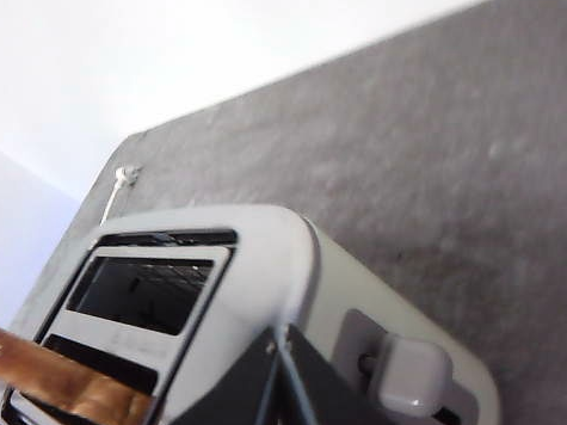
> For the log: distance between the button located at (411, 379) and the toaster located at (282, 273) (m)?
0.062 meters
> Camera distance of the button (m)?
0.200 meters
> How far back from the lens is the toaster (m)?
0.208 meters
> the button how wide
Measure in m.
0.028 meters
